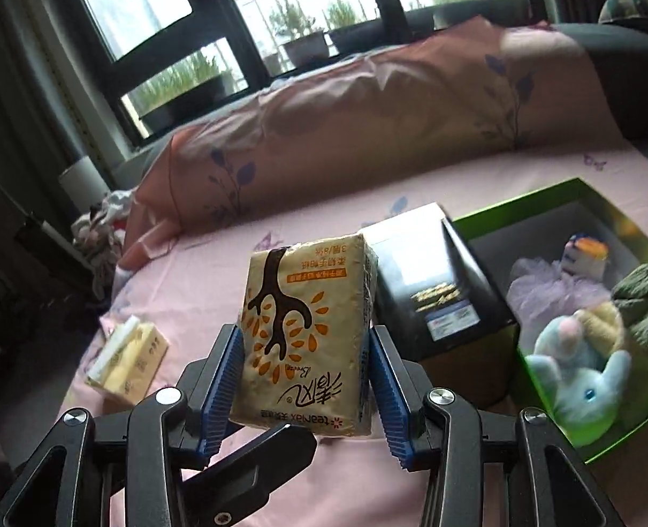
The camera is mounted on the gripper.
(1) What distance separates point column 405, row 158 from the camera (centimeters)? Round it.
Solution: Depth: 58 cm.
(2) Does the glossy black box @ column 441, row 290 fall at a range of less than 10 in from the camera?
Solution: Yes.
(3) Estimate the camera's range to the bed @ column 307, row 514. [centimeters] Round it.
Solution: Its depth is about 22 cm.
